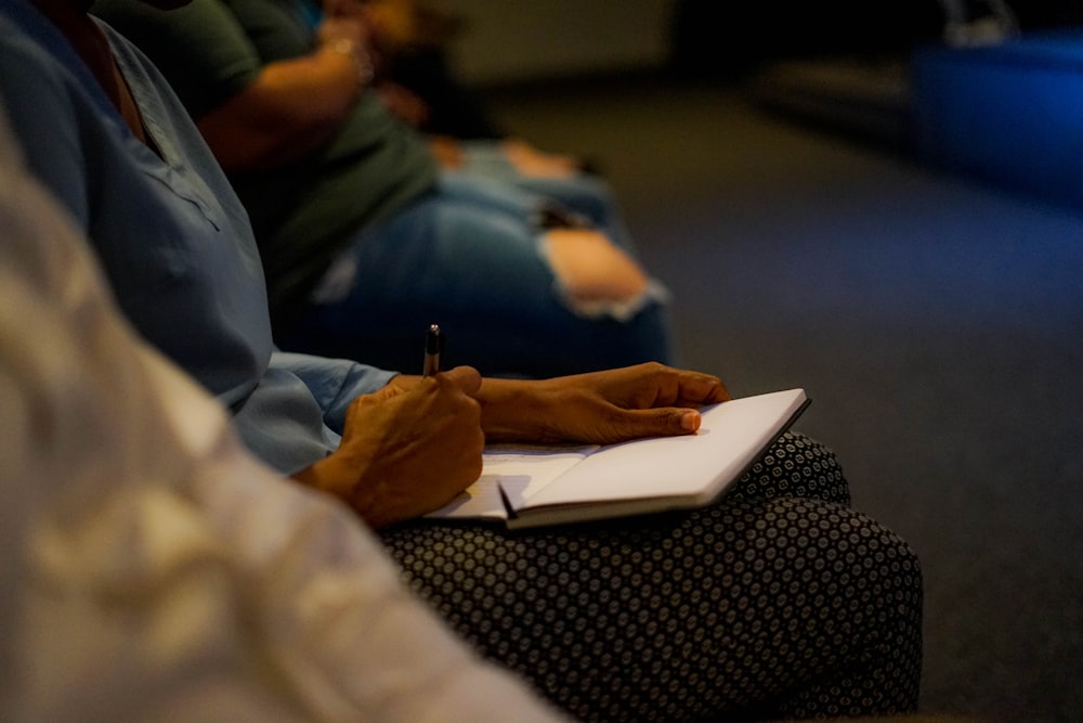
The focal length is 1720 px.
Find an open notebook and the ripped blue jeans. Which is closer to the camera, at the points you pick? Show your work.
Open notebook: at (627, 470), depth: about 98.7 cm
Ripped blue jeans: at (479, 286), depth: about 158.8 cm
Compare the depths: 98.7 < 158.8
Closer to the camera: open notebook
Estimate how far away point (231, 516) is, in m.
0.738
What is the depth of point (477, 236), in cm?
165.0
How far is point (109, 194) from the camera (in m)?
0.879
